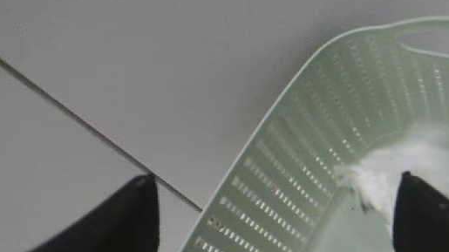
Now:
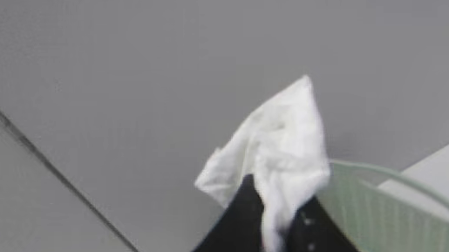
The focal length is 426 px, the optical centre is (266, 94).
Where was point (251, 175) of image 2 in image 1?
moved
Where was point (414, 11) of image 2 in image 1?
out of view
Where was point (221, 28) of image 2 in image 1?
out of view
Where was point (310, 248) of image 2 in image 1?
on the gripper
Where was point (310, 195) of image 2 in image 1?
on the gripper
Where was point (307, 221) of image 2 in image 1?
on the gripper
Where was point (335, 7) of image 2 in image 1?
out of view
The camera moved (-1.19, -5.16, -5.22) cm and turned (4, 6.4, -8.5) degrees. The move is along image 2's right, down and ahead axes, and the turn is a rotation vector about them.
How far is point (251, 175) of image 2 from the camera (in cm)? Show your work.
In image 1: it moved, so can't triangulate
Depth ≈ 11.6 cm
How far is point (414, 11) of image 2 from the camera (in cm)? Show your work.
In image 1: out of view, so can't triangulate
Depth ≈ 32.2 cm
